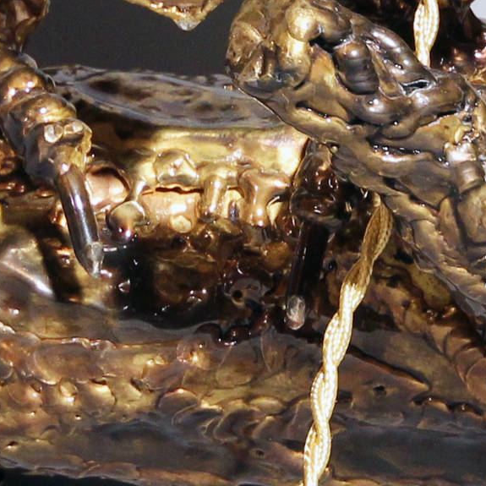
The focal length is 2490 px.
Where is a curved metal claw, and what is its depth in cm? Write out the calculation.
Position in the image: (80, 219)
Edges: (68, 168), (95, 276)
Apparent size = sqrt((95 - 68)**2 + (276 - 168)**2) = 111 px
Physical size ~ 2.8 cm
Depth = focal length * physical size / apparent size = 2490 * 2.8 / 111 = 62.8 cm
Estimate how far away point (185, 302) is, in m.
0.65
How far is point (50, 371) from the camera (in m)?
0.66
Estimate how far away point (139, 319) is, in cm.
65.3
